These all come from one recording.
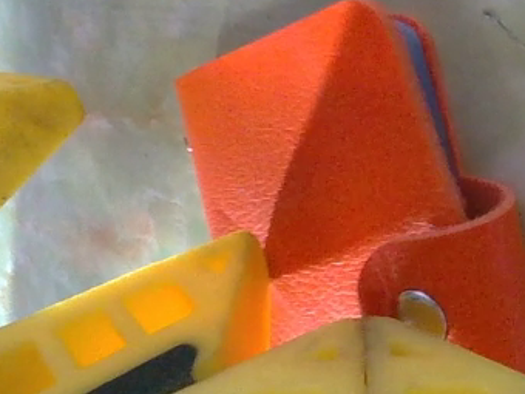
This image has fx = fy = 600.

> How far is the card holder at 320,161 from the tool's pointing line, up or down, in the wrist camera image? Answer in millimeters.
Up: 18mm
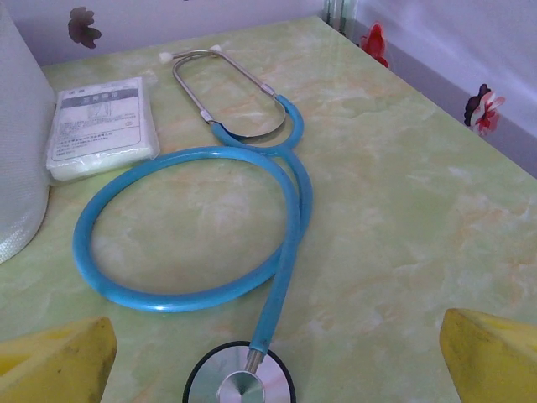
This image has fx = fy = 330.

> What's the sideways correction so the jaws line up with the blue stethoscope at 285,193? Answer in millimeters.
Right: 7mm
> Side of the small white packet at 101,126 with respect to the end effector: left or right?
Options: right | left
left
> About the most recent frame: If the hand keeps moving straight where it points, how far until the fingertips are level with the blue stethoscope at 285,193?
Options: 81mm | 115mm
115mm
